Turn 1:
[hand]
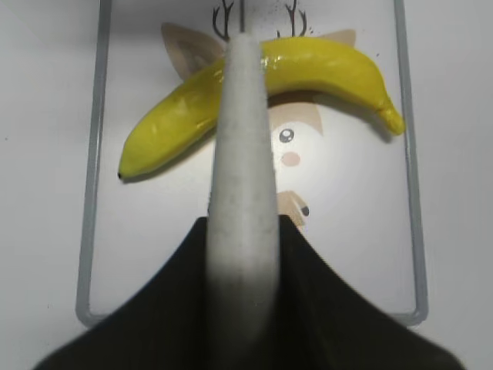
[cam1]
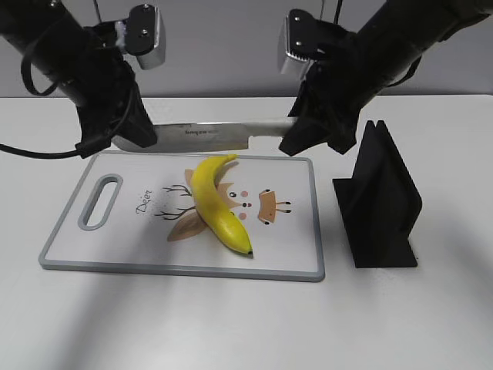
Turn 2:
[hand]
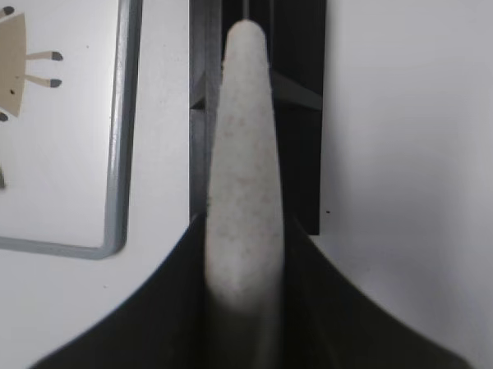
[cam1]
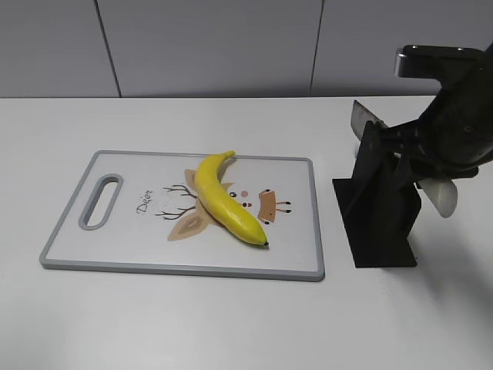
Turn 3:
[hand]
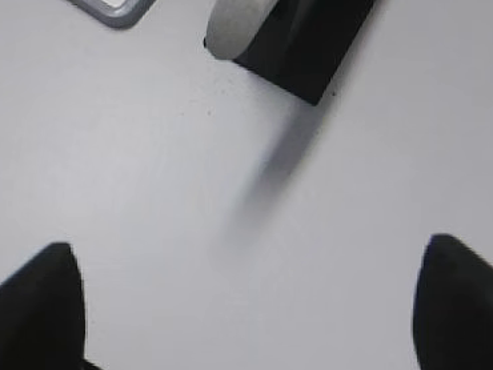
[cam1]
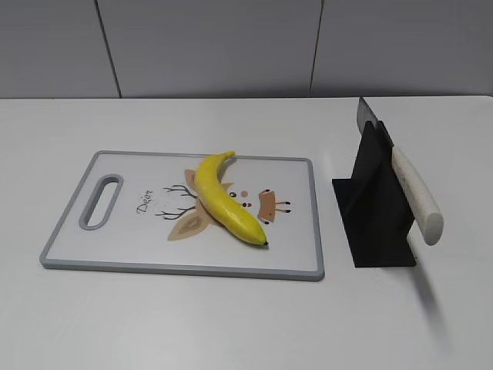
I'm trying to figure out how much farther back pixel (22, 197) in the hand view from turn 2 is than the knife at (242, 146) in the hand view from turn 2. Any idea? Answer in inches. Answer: 6.2 inches more distance.
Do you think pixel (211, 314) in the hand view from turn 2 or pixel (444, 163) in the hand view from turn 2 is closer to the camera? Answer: Pixel (211, 314) in the hand view from turn 2, I think.
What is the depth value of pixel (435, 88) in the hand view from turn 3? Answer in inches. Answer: Roughly 15.5 inches from the viewpoint.
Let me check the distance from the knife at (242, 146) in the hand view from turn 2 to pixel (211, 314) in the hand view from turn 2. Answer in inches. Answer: Somewhere around 1.5 inches.
